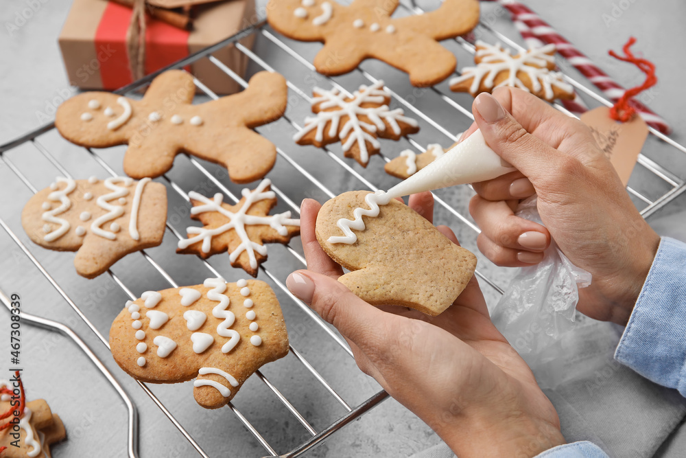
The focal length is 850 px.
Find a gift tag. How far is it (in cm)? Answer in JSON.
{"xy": [617, 139], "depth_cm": 47.1}
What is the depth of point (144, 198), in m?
0.451
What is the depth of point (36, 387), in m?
0.440
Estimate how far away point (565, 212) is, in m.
0.375
